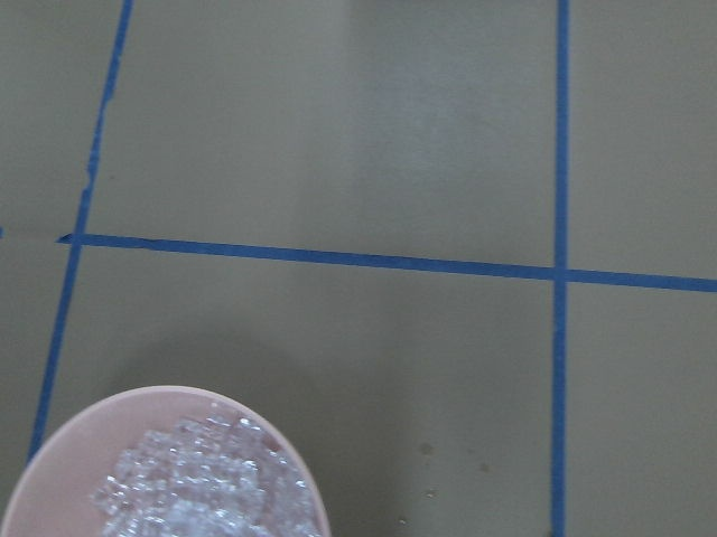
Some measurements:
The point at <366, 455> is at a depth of 394 millimetres.
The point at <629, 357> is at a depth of 393 millimetres.
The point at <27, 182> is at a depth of 465 millimetres.
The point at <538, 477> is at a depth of 381 millimetres.
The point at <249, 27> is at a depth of 477 millimetres.
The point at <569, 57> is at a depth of 446 millimetres.
